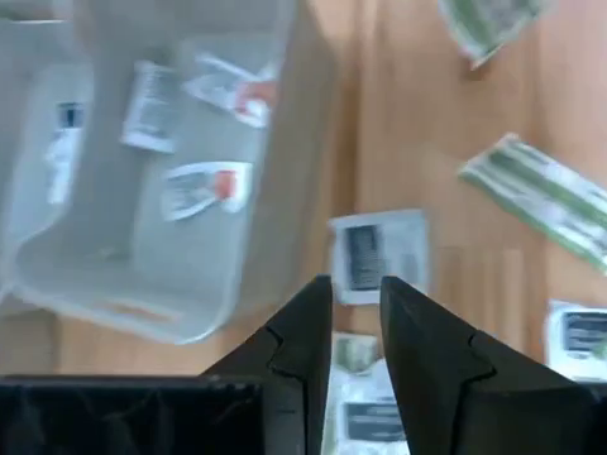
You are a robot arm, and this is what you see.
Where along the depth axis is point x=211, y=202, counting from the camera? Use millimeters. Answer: 269 mm.
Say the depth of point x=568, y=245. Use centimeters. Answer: 19.7 cm.
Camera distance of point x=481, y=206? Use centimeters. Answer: 21.5 cm.
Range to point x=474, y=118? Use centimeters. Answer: 22.3 cm.
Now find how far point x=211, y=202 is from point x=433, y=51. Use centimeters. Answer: 16.4 cm.
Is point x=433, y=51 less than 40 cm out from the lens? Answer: Yes.
